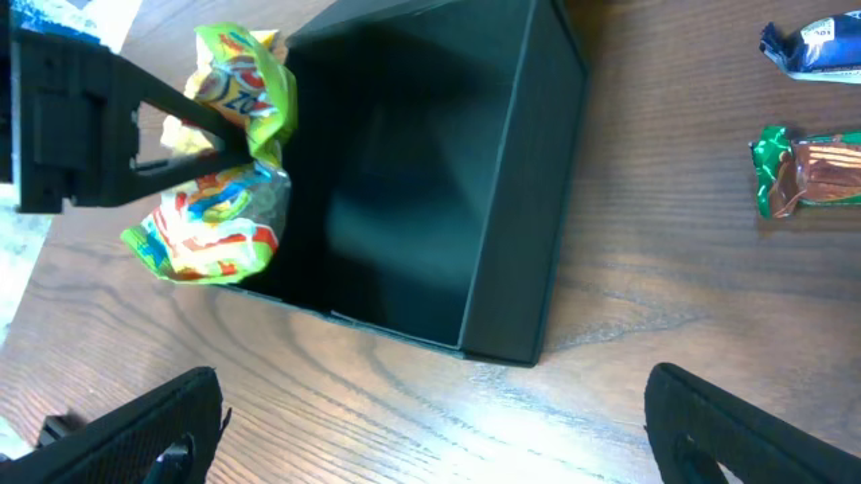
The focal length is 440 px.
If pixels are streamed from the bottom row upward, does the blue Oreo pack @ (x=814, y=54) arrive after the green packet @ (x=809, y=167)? yes
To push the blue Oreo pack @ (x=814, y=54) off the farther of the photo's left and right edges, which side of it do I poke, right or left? right
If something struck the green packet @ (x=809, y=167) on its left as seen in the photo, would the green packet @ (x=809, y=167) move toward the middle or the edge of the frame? the edge
